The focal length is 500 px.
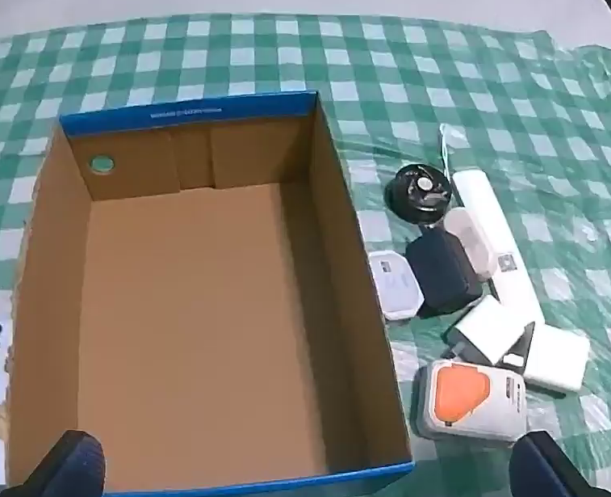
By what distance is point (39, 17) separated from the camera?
63.6 cm

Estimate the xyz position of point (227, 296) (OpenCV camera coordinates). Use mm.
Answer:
(-66, 41, 415)

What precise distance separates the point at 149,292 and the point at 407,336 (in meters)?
0.22

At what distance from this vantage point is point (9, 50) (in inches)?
23.14

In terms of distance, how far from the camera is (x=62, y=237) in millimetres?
367

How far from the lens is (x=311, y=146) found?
0.46 metres

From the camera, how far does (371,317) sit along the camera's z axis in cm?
30.9

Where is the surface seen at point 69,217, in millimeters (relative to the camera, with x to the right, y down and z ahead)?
(-201, -29, 390)

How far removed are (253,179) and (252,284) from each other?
11.3cm

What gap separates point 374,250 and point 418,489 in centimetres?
21.7

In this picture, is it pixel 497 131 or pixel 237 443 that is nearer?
pixel 237 443

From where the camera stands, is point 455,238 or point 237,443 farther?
point 455,238

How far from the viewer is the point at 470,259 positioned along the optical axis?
1.420 feet

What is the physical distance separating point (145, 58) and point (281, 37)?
0.18 metres

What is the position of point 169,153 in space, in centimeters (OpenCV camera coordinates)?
(-12.2, -8.7, 43.1)

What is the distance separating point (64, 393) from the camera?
323 mm

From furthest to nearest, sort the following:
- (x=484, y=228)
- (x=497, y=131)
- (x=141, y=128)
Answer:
(x=497, y=131)
(x=484, y=228)
(x=141, y=128)

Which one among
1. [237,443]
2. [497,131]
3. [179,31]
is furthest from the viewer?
[179,31]

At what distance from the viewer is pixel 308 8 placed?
666 millimetres

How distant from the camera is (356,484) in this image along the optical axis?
259 millimetres

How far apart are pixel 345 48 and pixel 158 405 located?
1.611 ft

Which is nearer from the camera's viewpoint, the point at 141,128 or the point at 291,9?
the point at 141,128

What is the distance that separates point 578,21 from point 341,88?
55.3cm
